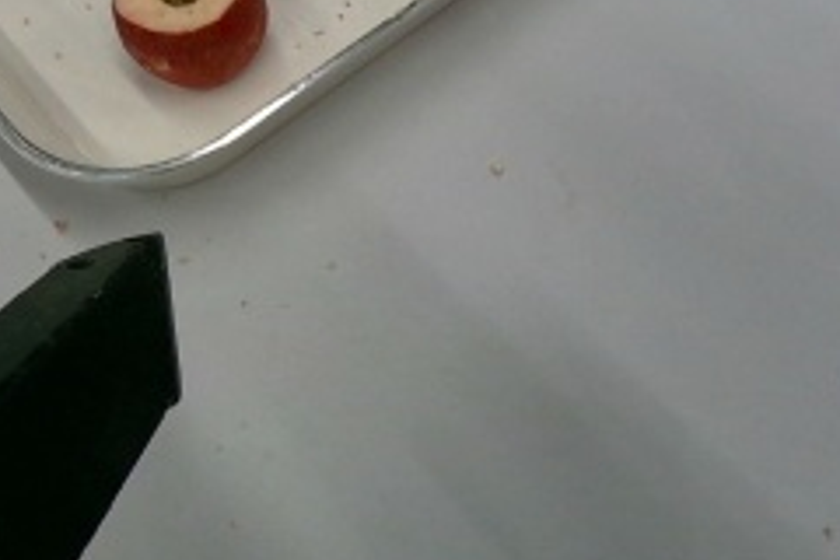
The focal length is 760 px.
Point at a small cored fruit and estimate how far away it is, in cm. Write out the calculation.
Position in the image: (190, 5)
Endpoints: (113, 12), (267, 12)
Size in the image = 267 − 113 = 154 px
Actual size ≈ 3.0 cm
Depth = focal length × actual size / size in the image = 760 × 3.0 / 154 = 14.8 cm
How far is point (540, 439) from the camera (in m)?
0.14
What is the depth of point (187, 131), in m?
0.16
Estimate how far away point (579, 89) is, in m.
0.17
